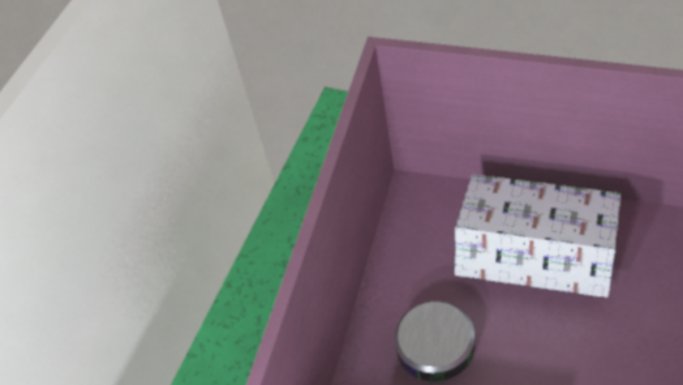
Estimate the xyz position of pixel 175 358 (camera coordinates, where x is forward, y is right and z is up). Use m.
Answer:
(1.405, -0.229, -0.230)

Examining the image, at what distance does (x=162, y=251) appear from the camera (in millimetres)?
1300

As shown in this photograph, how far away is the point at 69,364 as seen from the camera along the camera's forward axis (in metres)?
1.157

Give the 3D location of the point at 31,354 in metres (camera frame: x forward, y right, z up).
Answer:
(1.084, -0.326, -0.171)

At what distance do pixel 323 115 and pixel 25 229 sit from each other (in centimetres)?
42.3

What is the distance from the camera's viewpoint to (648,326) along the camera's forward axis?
1.048 m

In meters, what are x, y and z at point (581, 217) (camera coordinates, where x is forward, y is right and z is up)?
(1.049, 0.260, -0.027)

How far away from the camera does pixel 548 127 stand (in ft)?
3.554

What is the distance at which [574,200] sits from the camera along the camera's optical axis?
1.072 m

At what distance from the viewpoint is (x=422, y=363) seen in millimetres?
1022

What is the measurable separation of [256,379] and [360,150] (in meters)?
0.306

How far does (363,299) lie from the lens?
111.9cm

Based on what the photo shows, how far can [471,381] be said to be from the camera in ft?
3.413

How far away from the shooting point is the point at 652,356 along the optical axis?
102.6cm
